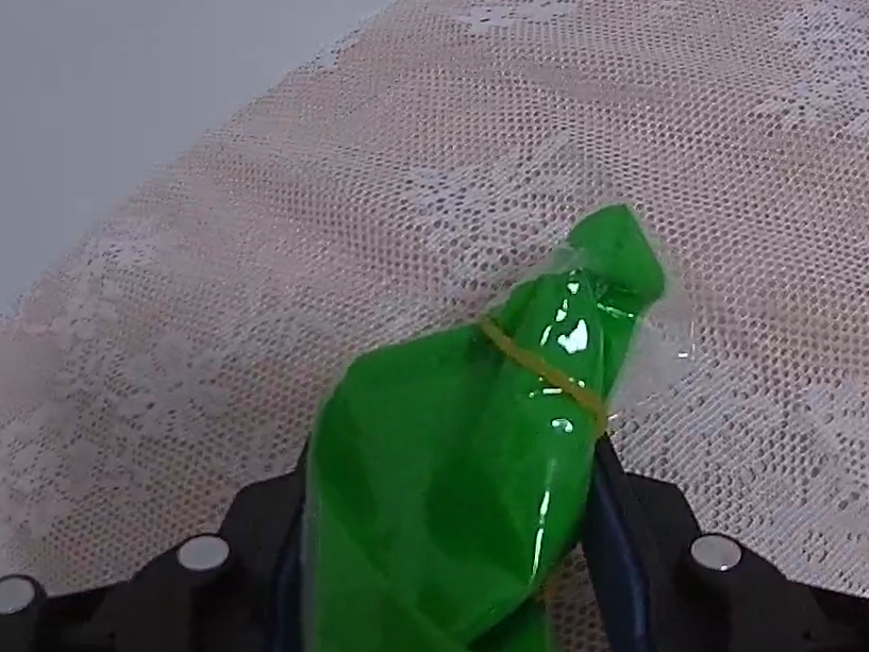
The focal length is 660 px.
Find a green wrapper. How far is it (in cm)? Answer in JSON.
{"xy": [468, 468], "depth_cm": 9.5}
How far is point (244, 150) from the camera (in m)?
0.185
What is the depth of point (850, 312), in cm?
12.7
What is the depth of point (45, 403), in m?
0.160
